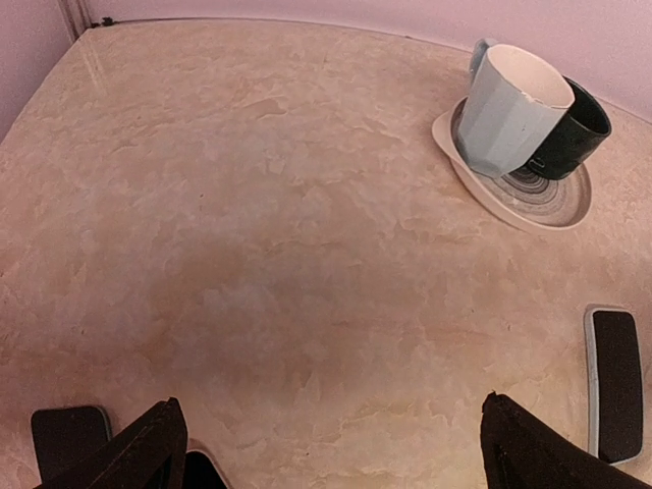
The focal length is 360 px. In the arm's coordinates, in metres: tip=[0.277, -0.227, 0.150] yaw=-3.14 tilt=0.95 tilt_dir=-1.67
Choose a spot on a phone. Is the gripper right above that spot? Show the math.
Phone: pixel (609, 326)
Going straight down, the gripper lands at: (299, 422)
Error right in the picture: about 0.290 m
Error up in the picture: about 0.053 m
Picture right, in the arm's axes = (cos(yaw), sin(yaw)) = (cos(-3.14), sin(-3.14)) = (-1.000, -0.002)
Picture up, in the arm's axes = (-sin(yaw), cos(yaw)) = (0.002, -1.000)
Move = error right * picture right + error up * picture up = 0.290 * (-1.000, -0.002) + 0.053 * (0.002, -1.000) = (-0.290, -0.054) m
Target = tip + move = (0.277, -0.227) + (-0.290, -0.054) = (-0.013, -0.281) m
Distance to move = sqrt((-0.290)^2 + (-0.054)^2) = 0.295 m
Lined up (within 0.02 m)? 0.295 >= 0.02, so no
